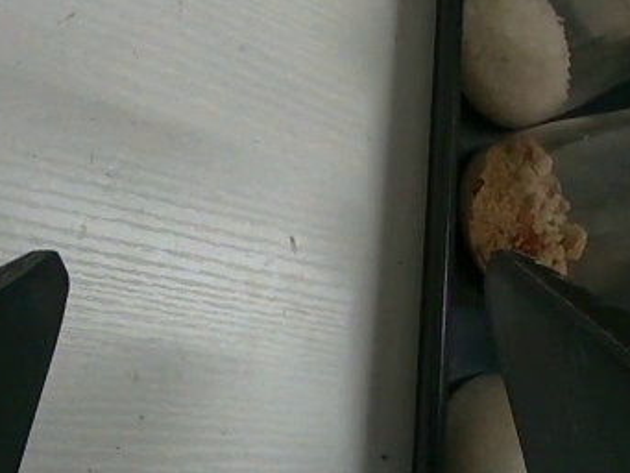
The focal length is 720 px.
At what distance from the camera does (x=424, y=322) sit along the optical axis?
9.43 inches

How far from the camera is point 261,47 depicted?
23.4 cm

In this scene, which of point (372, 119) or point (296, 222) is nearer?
point (296, 222)

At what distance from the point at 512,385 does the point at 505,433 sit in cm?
9.9

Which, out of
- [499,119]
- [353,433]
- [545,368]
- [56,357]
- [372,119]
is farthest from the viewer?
[499,119]

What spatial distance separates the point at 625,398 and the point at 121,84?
0.16m

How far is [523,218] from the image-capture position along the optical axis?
248 millimetres

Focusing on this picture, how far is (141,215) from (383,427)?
10.3cm

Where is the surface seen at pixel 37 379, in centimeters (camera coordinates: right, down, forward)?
(-5.3, 2.7, 13.9)

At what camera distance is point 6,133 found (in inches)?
7.24

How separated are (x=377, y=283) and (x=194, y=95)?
0.09 meters

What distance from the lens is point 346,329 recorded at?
0.23 m

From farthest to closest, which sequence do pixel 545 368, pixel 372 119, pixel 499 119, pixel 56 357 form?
pixel 499 119 > pixel 372 119 > pixel 56 357 > pixel 545 368

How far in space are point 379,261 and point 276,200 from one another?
0.144 feet

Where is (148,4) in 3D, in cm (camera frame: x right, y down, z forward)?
(-5.0, -7.0, 21.3)

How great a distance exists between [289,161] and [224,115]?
2.6 cm

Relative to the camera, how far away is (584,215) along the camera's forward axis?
0.756 feet

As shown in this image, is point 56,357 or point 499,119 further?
point 499,119

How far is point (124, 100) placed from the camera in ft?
0.67

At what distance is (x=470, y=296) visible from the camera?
0.872ft

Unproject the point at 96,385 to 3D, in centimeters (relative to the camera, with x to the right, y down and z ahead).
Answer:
(-5.6, 3.8, 18.7)

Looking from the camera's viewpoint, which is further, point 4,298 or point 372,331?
point 372,331

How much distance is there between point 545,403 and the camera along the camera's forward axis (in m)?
0.12
